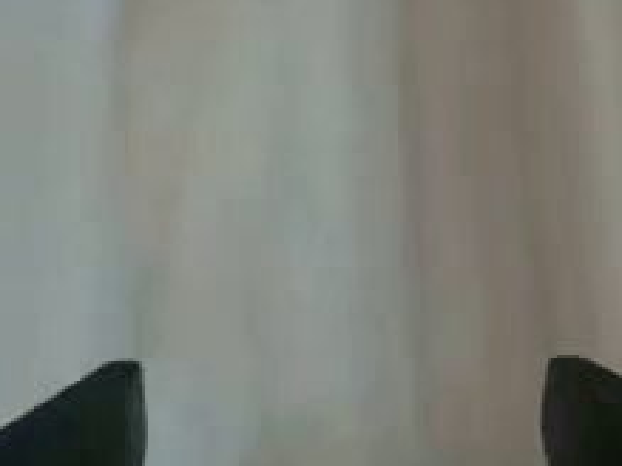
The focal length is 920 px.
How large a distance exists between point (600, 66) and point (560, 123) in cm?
1.3

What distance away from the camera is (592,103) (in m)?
0.161

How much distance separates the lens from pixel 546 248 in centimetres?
15.2

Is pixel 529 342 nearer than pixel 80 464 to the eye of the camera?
No

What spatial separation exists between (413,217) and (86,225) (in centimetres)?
5.6

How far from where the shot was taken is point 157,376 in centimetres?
14.9

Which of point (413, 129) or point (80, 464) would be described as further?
point (413, 129)

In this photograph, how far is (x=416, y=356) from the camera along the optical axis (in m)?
0.148

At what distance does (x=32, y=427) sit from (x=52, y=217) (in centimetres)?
8.1

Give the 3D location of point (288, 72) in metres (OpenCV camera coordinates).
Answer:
(-0.004, -0.029, 0.166)

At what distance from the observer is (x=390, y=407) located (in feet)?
0.476

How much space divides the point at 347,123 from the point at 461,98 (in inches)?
0.80

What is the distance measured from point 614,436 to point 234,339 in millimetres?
75

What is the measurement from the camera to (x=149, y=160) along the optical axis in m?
0.162

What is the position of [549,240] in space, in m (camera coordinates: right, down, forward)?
(0.039, 0.001, 0.153)

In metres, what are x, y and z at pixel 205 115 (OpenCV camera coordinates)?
(-0.019, -0.021, 0.164)

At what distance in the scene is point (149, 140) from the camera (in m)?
0.163

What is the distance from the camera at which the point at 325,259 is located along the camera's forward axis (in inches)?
6.06

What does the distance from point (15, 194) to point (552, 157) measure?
9.3 cm

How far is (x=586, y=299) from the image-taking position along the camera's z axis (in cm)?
14.9
